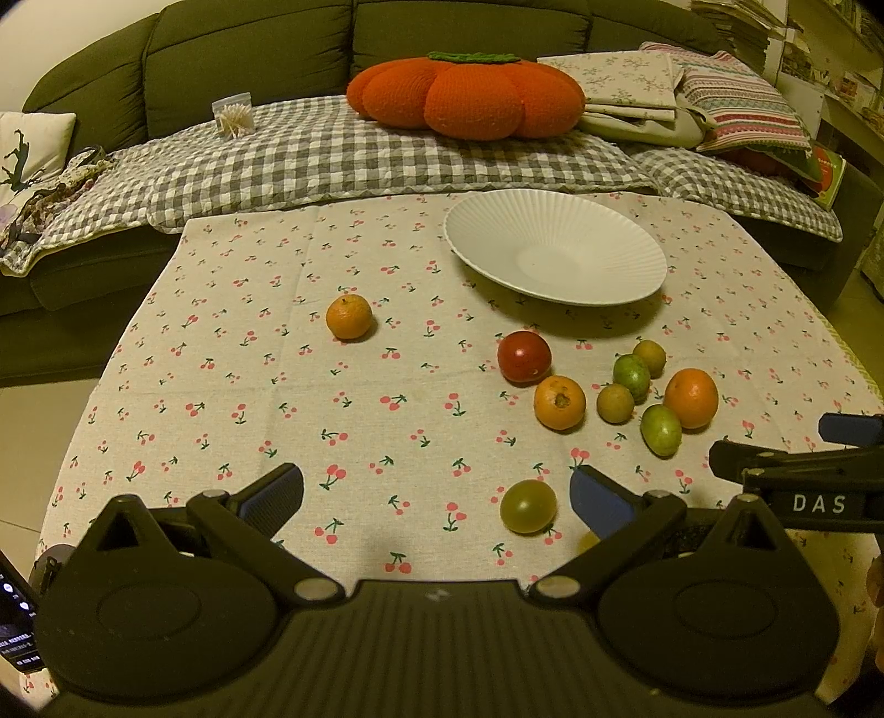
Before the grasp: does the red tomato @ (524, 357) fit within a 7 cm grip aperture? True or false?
True
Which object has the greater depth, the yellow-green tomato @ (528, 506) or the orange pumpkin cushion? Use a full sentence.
Comparing the yellow-green tomato @ (528, 506) with the orange pumpkin cushion, the object at greater depth is the orange pumpkin cushion.
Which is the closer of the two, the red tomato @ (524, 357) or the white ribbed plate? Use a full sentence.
Of the white ribbed plate and the red tomato @ (524, 357), the one nearer the lens is the red tomato.
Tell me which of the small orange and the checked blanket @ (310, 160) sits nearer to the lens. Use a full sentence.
Of the two, the small orange and the checked blanket, the one nearest the camera is the small orange.
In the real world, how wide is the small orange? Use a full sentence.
The real width of the small orange is roughly 4 cm.
